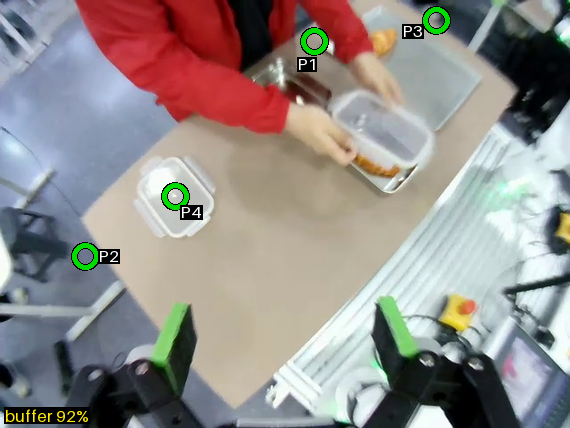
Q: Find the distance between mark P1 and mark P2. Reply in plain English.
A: Straight line: 1.632 m.
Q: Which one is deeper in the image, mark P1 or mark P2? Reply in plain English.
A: Farther: mark P2
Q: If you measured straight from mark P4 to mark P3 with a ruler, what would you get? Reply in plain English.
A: About 2.500 m.
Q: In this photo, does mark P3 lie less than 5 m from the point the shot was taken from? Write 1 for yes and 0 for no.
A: 1
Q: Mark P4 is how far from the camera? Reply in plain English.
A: Close to 0.728 m.
